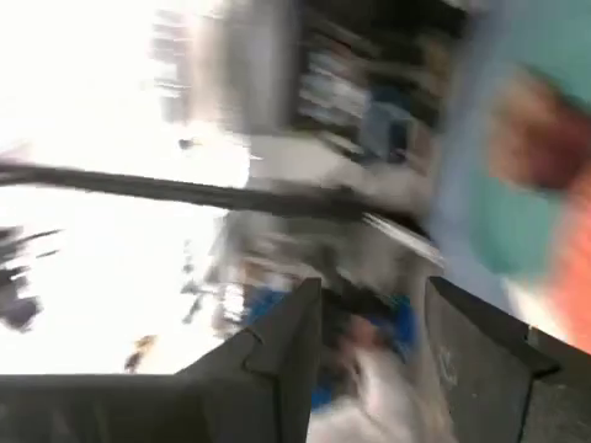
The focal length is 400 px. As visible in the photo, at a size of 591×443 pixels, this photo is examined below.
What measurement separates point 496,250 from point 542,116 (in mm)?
135

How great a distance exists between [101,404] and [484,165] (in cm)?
40.2

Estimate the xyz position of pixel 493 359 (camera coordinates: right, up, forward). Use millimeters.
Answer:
(34, -24, 65)

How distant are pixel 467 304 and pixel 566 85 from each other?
26.5cm

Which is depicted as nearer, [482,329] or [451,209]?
[482,329]

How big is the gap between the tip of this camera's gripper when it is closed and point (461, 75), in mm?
420

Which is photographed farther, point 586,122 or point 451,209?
point 451,209

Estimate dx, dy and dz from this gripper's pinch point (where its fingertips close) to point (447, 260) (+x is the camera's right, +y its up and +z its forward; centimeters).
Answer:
(16.9, -2.9, 36.9)

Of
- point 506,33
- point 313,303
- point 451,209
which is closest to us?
point 313,303

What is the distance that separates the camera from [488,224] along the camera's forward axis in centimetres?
35.6

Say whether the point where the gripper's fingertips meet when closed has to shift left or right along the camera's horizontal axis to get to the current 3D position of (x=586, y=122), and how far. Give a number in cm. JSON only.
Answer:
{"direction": "right", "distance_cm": 15.8}

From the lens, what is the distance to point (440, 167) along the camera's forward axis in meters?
0.469

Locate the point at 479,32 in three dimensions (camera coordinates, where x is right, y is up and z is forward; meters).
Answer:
(0.195, 0.200, 0.400)

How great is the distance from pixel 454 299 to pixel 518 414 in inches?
1.17

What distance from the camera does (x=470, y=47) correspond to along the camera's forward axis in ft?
1.374

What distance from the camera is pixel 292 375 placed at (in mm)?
66

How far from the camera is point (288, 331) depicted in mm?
71

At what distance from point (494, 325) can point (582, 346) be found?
0.182 m

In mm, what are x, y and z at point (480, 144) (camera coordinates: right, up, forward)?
(188, 78, 385)

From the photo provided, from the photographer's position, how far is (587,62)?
0.241m

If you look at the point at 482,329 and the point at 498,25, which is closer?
the point at 482,329

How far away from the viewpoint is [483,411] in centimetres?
6.9

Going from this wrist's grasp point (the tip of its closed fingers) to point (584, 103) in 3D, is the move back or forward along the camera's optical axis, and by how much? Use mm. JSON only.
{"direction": "forward", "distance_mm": 129}

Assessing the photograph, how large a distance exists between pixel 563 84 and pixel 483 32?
0.511 ft

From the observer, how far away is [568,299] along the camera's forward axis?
21.5 centimetres

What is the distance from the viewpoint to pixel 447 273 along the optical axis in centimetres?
47.4

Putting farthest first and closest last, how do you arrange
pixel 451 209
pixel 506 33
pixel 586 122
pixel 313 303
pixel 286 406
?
pixel 451 209 > pixel 506 33 > pixel 586 122 > pixel 313 303 > pixel 286 406
